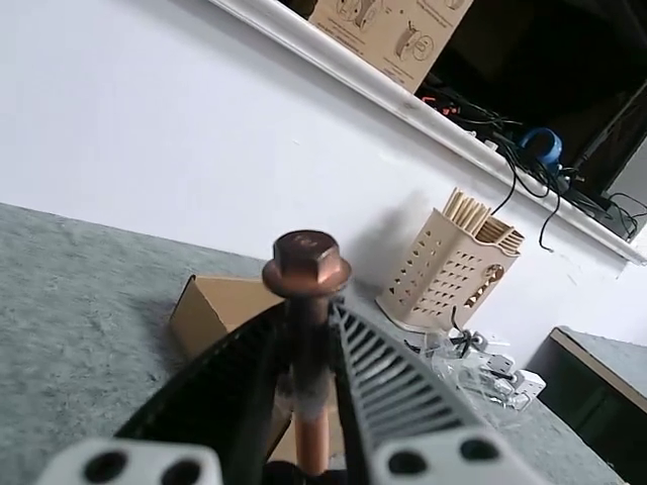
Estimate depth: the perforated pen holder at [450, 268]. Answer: 60.6 cm
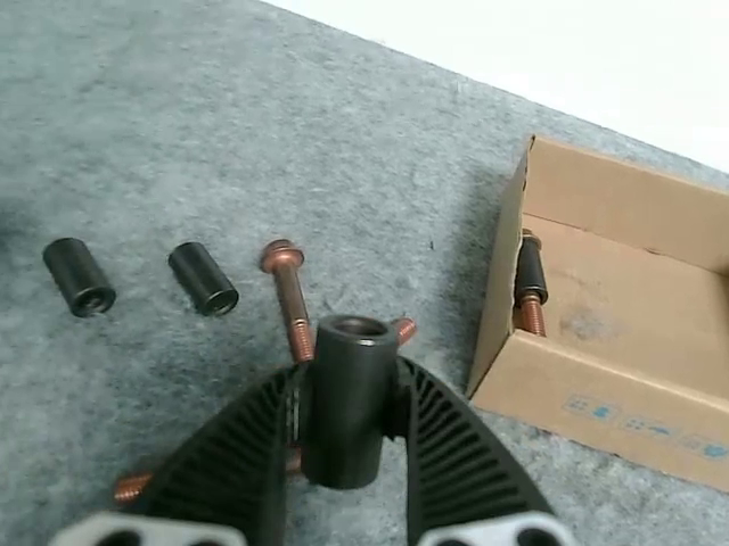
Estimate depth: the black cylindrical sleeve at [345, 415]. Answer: 11.4 cm
